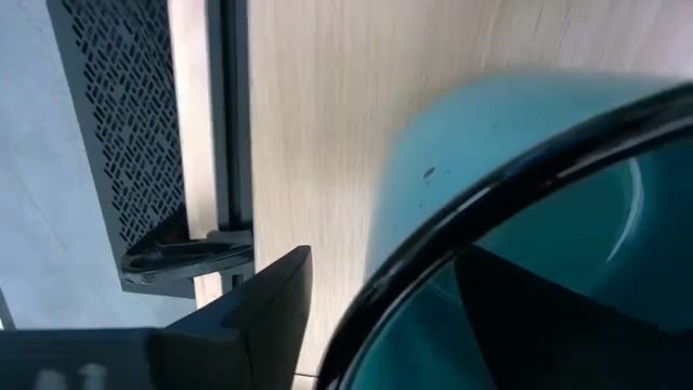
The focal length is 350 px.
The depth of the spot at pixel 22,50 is 103.0 centimeters.
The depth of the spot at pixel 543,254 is 14.1 centimeters.
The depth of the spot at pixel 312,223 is 16.0 centimeters.
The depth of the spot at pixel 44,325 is 148.9 centimeters.
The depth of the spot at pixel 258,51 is 13.6 centimeters.
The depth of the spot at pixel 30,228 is 128.6 centimeters.
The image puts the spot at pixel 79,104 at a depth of 47.3 centimeters.
